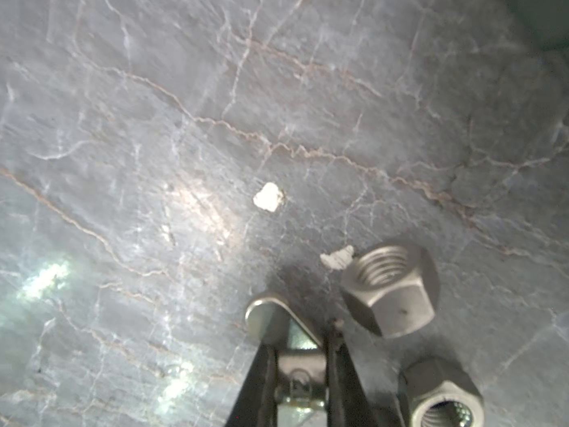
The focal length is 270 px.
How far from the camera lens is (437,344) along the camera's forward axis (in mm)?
96

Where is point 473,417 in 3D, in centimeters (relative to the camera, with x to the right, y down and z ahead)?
(6.1, 6.1, 8.9)

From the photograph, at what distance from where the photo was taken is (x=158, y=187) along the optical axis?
9.0 cm

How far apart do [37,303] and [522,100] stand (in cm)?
17.0

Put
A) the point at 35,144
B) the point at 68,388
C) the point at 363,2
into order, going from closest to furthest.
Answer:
the point at 363,2 → the point at 35,144 → the point at 68,388

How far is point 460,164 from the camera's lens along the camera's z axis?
0.259ft

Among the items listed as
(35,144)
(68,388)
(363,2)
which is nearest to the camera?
(363,2)

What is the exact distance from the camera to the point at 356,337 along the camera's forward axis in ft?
0.323

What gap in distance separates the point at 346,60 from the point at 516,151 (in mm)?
56

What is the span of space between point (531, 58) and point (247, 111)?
0.080 metres

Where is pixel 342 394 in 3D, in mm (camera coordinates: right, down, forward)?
(15, 42, 70)

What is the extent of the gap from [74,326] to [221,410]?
0.203 ft

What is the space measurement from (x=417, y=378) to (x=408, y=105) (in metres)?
0.084

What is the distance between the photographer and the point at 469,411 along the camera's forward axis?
0.293ft

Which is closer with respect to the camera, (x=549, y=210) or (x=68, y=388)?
(x=549, y=210)

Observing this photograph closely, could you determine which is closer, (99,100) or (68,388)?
(99,100)

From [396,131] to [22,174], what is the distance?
4.65 inches

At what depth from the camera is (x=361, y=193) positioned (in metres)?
0.084

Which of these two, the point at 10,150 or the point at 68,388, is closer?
the point at 10,150

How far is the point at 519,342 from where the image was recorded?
0.307 ft

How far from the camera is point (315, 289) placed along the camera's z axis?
0.095 metres

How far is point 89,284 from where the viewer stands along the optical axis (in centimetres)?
10.2

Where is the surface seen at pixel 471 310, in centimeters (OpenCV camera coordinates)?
(6.4, 3.1, 9.2)
